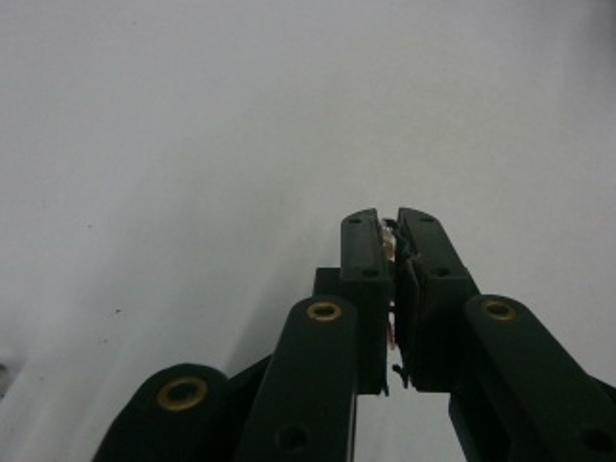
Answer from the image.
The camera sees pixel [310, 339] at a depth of 64 millimetres.
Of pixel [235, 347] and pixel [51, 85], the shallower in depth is pixel [235, 347].
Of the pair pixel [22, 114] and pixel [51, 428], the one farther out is pixel [22, 114].
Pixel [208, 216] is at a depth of 162 millimetres.
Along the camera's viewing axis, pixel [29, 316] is 144 millimetres out.
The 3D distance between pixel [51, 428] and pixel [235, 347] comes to 56 millimetres.
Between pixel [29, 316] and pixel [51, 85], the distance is 104 millimetres.
